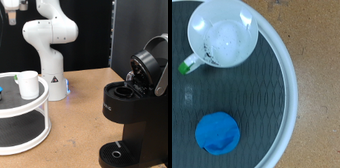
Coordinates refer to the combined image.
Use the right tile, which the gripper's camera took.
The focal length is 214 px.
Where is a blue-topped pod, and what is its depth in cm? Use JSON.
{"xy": [217, 132], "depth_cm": 26.3}
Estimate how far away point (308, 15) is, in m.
0.477
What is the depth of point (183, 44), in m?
0.303
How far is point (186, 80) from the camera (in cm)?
30.3
